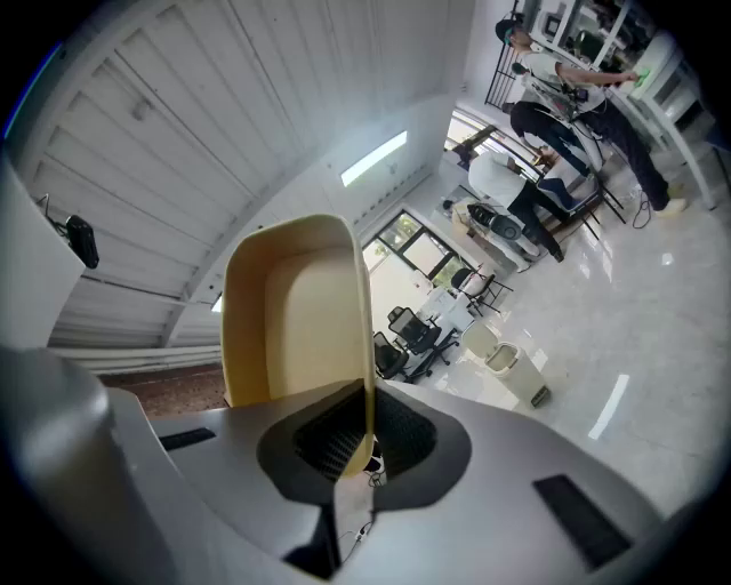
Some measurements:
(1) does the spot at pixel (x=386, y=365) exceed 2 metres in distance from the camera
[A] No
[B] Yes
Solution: [B] Yes
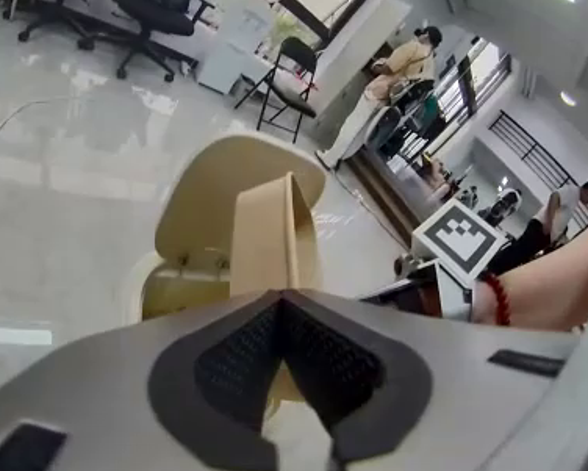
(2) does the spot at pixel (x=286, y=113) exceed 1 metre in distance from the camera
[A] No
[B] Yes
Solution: [B] Yes
